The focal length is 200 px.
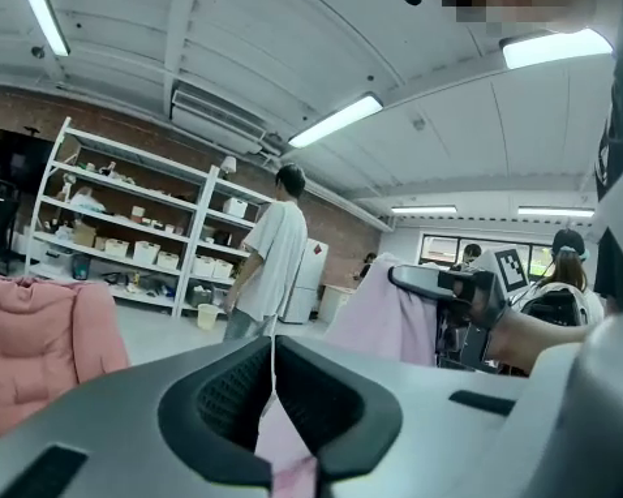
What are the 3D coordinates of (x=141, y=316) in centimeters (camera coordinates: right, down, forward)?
(-206.1, 87.9, 183.1)

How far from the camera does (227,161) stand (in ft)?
8.219

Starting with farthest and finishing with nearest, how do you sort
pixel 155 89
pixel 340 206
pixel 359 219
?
pixel 359 219 → pixel 340 206 → pixel 155 89

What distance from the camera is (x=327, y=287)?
4.578m

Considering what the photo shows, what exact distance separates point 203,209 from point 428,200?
4371 mm

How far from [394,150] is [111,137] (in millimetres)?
4424

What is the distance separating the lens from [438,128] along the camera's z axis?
6.859 feet

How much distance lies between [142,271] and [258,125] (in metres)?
2.851

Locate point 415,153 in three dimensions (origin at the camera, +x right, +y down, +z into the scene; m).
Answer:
(1.610, -1.412, 2.741)

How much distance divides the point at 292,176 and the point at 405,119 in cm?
191.2

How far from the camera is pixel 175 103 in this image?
1.829 meters

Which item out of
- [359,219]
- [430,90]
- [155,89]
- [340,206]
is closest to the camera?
[430,90]

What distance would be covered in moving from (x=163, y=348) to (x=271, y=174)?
11.027 ft

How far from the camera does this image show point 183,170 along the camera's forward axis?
217.2 centimetres

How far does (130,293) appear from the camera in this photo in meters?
1.838

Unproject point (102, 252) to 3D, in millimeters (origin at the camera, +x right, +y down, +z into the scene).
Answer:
(-2435, 67, 1545)

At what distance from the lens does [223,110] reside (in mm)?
2123

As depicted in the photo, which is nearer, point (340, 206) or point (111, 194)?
point (111, 194)

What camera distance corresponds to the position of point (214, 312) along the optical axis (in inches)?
92.69

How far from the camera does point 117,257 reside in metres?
1.676

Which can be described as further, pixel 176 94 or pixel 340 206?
pixel 340 206

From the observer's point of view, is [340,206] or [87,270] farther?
[340,206]

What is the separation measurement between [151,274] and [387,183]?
464.0 cm
